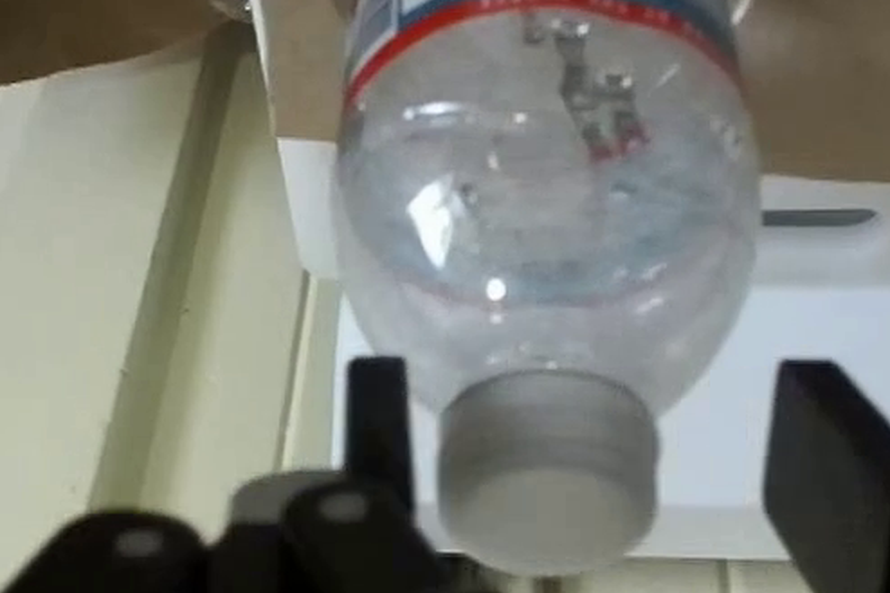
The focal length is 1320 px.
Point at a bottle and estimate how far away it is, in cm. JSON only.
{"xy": [544, 188], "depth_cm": 17.1}
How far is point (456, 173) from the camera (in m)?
0.174
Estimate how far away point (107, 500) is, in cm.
50.8
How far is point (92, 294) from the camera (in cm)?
57.2
